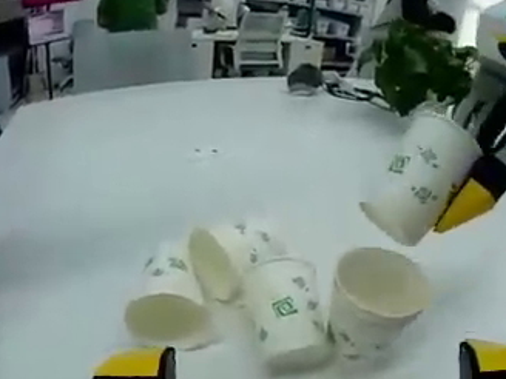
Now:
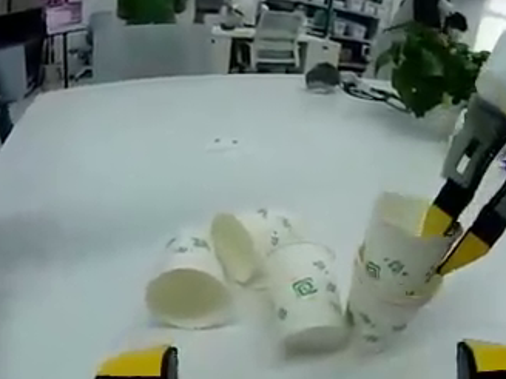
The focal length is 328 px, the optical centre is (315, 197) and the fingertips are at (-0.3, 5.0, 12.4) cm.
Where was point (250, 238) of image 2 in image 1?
[227, 255]
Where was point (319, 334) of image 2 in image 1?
[301, 354]
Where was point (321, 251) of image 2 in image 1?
[301, 267]
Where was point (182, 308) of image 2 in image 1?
[162, 331]
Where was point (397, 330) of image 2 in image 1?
[379, 348]
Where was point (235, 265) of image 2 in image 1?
[214, 283]
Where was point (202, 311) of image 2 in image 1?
[183, 333]
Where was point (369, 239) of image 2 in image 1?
[350, 252]
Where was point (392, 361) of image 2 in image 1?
[378, 378]
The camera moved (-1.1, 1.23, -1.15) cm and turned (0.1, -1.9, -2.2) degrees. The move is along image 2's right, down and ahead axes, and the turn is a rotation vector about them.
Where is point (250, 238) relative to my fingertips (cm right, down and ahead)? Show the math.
Match in image 1: (227, 255)
Lens distortion: too large to triangulate
Depth by eye ≈ 30.3 cm
Right of the camera = (x - centre x) · depth / focal length = (250 - 315) · 30.3 / 328 = -6.0 cm
Down from the camera = (y - centre y) · depth / focal length = (238 - 197) · 30.3 / 328 = 3.8 cm
From the fingertips = (right, down, depth) - fingertips = (-6.0, 3.8, 30.3) - (-0.3, 5.0, 12.4) = (-5.7, -1.2, 17.9) cm
Is that point where the fingertips would close? no
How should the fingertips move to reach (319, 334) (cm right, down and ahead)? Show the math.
Match in image 1: (301, 354)
Lens distortion: too large to triangulate
Depth by eye ≈ 25.4 cm
Right of the camera ≈ 0.4 cm
Down from the camera ≈ 11.3 cm
From the fingertips = (right, down, depth) - fingertips = (0.4, 11.3, 25.4) - (-0.3, 5.0, 12.4) = (0.7, 6.3, 13.0) cm
Is that point where the fingertips would close? no
